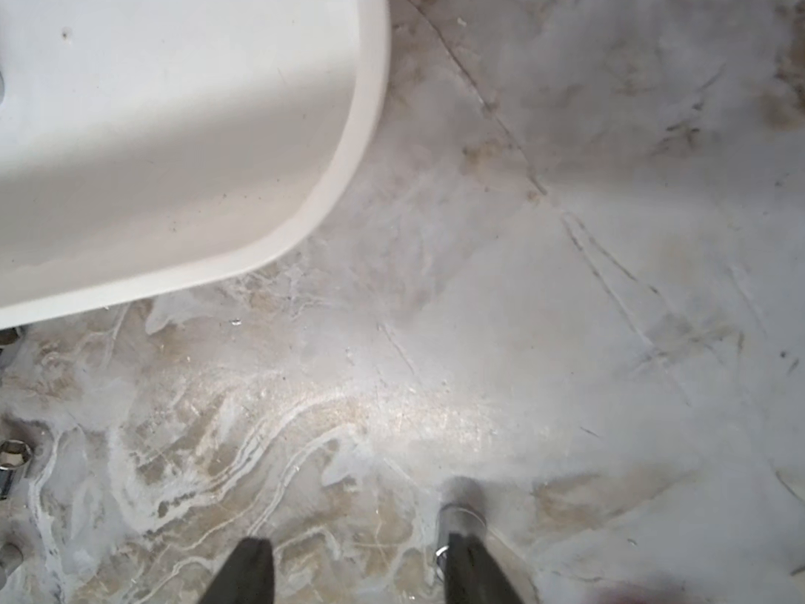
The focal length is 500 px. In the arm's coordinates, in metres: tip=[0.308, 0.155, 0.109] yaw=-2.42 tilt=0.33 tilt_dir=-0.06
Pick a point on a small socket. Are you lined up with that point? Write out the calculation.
Small socket: pixel (461, 516)
Where the gripper would land: (425, 364)
Gap right in the picture ~ 0.016 m
Gap up in the picture ~ -0.057 m
Picture right, in the arm's axes = (cos(yaw), sin(yaw)) = (cos(-2.42), sin(-2.42)) = (-0.751, -0.661)
Picture up, in the arm's axes = (-sin(yaw), cos(yaw)) = (0.661, -0.751)
Move = gap right * picture right + gap up * picture up = 0.016 * (-0.751, -0.661) + (-0.057) * (0.661, -0.751) = (-0.050, 0.032) m
Target = tip + move = (0.308, 0.155) + (-0.050, 0.032) = (0.258, 0.187) m
Distance to move = sqrt((-0.050)**2 + 0.032**2) = 0.059 m
Lined up (within 0.02 m)? 0.059 >= 0.02, so no
